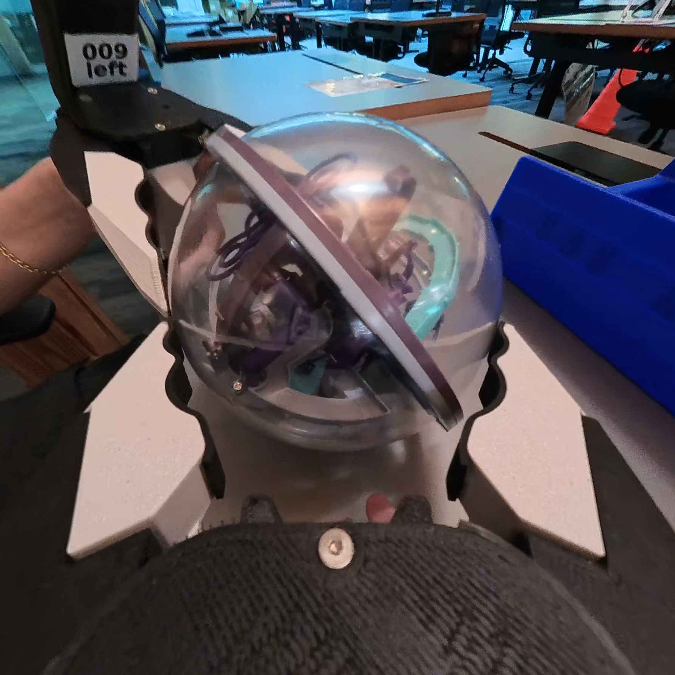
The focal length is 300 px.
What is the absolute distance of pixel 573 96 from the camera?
80.48 inches

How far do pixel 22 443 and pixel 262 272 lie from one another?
12.27 inches

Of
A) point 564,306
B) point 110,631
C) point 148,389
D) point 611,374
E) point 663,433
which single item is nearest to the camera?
point 110,631

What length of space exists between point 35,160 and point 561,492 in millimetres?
4386

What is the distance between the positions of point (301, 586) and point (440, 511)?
14.4 cm

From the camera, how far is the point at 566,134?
0.57 m

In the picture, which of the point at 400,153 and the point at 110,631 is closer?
the point at 110,631

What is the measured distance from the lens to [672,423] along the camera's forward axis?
0.19 metres

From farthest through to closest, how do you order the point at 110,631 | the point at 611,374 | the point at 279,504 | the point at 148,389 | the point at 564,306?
the point at 564,306 > the point at 611,374 > the point at 279,504 > the point at 148,389 > the point at 110,631

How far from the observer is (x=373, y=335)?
0.09 metres

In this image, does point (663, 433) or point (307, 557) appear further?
point (663, 433)

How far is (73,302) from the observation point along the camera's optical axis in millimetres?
724

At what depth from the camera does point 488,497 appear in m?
0.06

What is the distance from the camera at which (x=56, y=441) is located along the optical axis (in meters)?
0.26

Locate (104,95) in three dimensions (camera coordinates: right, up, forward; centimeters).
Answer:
(-14.0, 14.4, 17.9)

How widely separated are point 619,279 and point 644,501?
0.634 feet

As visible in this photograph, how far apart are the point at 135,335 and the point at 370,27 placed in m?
3.64

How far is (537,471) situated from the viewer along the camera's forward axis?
0.07 metres

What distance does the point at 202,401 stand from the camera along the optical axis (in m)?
0.21

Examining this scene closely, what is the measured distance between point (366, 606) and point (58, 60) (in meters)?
0.27

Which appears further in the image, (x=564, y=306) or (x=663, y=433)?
(x=564, y=306)

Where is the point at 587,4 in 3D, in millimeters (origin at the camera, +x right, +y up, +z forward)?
(2737, 3662, 3352)

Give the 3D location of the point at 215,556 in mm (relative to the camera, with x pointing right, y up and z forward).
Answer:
(-20, -35, 49)
